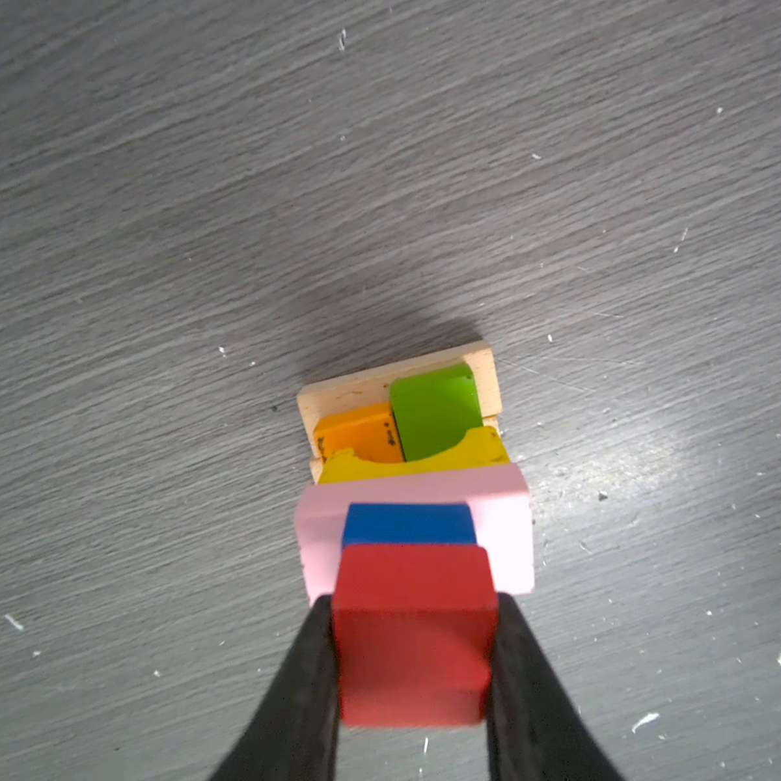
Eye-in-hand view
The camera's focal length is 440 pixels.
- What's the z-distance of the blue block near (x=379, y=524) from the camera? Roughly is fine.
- 10cm
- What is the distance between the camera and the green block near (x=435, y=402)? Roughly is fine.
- 15cm
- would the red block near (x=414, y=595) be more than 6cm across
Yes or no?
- No
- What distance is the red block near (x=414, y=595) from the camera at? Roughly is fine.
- 8cm
